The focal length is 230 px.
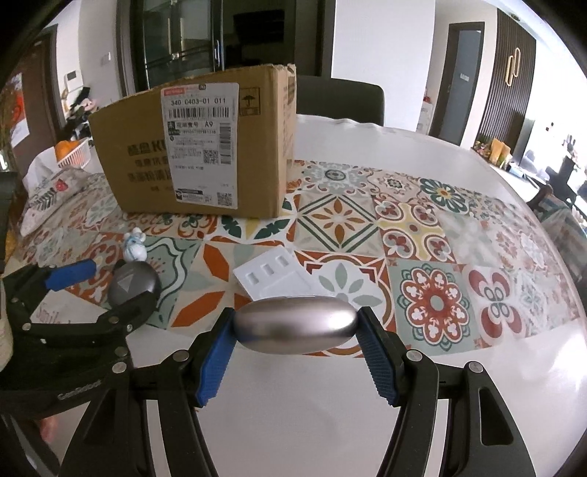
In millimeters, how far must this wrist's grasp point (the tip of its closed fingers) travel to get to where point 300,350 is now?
30

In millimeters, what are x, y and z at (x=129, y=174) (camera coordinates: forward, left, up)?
(199, 196, 91)

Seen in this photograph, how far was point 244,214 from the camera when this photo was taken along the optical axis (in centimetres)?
23.5

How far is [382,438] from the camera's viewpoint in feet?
0.348

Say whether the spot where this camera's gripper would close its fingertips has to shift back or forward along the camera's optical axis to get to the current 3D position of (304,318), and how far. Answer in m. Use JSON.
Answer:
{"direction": "back", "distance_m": 0.030}

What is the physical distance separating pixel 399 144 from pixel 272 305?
503mm

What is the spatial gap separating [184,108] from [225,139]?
0.050 meters

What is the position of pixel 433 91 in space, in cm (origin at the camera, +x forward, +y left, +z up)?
(232.2, -209.6, 247.5)

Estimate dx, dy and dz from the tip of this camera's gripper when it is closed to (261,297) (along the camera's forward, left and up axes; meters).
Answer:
(0.032, 0.027, 0.004)

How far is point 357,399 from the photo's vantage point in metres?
0.127

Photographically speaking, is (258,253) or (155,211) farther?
(155,211)

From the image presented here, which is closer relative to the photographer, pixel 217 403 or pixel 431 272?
pixel 217 403

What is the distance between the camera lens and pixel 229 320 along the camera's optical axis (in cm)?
10.3

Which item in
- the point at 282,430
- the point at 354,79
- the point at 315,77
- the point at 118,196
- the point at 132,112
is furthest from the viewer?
the point at 354,79

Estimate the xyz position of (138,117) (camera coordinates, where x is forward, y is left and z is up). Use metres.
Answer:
(0.148, 0.153, 0.130)

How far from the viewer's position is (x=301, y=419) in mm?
118

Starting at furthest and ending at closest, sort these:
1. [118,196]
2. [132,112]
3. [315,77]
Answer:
1. [315,77]
2. [118,196]
3. [132,112]

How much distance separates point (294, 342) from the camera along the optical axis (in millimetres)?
98

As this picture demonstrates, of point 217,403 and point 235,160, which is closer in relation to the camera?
point 217,403

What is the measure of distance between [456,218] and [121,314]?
38.2 cm

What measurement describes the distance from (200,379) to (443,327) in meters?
0.188

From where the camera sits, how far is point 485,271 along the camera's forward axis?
200 mm

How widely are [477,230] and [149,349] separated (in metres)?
0.409

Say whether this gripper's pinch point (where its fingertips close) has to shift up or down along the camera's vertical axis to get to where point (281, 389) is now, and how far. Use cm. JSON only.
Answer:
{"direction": "down", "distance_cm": 5.6}

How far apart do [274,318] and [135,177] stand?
0.236m

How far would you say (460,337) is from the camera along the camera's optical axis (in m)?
0.151

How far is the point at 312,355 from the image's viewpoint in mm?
149
